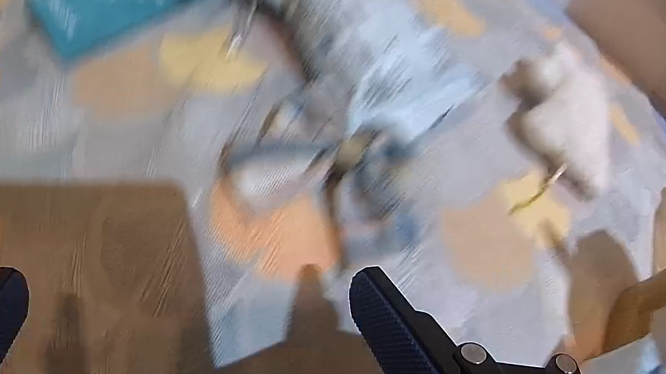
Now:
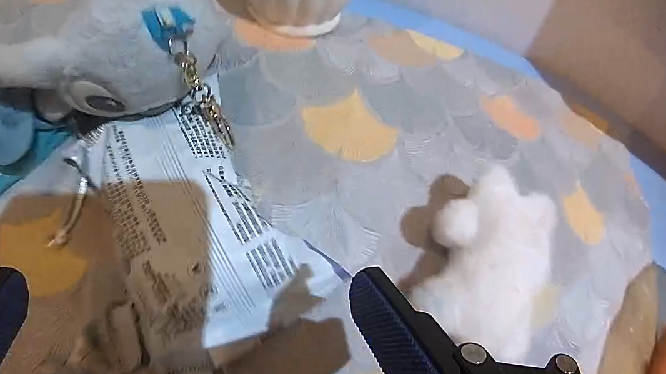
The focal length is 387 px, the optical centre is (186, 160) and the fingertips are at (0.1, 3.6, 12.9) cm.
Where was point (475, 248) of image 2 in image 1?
[562, 85]
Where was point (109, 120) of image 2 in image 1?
out of view
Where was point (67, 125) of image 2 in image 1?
out of view
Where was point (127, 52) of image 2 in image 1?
out of view
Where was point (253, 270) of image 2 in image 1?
[426, 61]
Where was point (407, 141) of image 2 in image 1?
[493, 30]
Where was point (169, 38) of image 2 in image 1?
out of view
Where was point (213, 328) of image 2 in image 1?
[405, 101]
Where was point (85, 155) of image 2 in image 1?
out of view
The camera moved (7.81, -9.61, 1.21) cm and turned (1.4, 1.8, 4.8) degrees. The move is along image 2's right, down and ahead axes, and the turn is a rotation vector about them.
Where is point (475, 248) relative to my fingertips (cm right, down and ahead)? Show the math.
Same point in image 1: (562, 85)
Lens distortion: too large to triangulate
Depth ≈ 13.4 cm
Right of the camera ≈ 12.9 cm
Down from the camera ≈ 3.9 cm
From the fingertips = (right, down, depth) - fingertips = (12.9, 3.9, 13.4) - (0.1, 3.6, 12.9) = (12.8, 0.3, 0.5) cm
If I closed now, would that point be between the fingertips? no
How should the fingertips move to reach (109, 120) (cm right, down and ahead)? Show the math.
Same point in image 1: out of view, so can't triangulate
Depth ≈ 17.7 cm
Right of the camera = (x - centre x) * depth / focal length = (109 - 186) * 17.7 / 387 = -3.5 cm
Down from the camera = (y - centre y) * depth / focal length = (120 - 160) * 17.7 / 387 = -1.8 cm
From the fingertips = (right, down, depth) - fingertips = (-3.5, -1.8, 17.7) - (0.1, 3.6, 12.9) = (-3.6, -5.4, 4.8) cm
If I closed now, would that point be between the fingertips? no
